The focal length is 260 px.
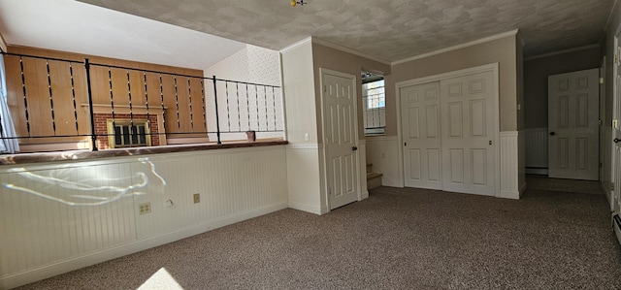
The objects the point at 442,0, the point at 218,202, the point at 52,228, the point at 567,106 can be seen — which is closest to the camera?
the point at 52,228

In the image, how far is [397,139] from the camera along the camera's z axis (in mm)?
4996

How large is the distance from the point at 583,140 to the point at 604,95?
49.4 inches

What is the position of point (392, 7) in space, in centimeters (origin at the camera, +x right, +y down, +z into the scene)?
(85, -144, 276)

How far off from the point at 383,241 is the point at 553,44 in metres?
4.56

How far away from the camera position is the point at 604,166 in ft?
12.7

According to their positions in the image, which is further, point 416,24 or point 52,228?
point 416,24

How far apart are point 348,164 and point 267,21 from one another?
89.0 inches

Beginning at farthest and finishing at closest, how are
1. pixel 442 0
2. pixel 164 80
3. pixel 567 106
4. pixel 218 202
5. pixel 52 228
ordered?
1. pixel 164 80
2. pixel 567 106
3. pixel 218 202
4. pixel 442 0
5. pixel 52 228

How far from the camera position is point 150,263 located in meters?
2.37

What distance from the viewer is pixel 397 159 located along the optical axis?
198 inches

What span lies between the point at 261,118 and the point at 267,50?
1.37 m

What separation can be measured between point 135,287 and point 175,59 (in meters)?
6.07

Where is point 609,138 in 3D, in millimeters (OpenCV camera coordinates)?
(3973, -90, 3516)

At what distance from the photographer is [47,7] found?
3844 mm

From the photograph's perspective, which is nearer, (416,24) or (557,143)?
(416,24)

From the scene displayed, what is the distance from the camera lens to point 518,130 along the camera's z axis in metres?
3.84

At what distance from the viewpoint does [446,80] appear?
434 cm

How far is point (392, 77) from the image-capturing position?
16.4ft

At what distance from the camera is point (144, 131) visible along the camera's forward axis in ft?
23.4

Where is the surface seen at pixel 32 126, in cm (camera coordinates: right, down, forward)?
(-584, -39, 557)

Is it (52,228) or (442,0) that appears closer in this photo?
(52,228)

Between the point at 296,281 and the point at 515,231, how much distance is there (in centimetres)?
230
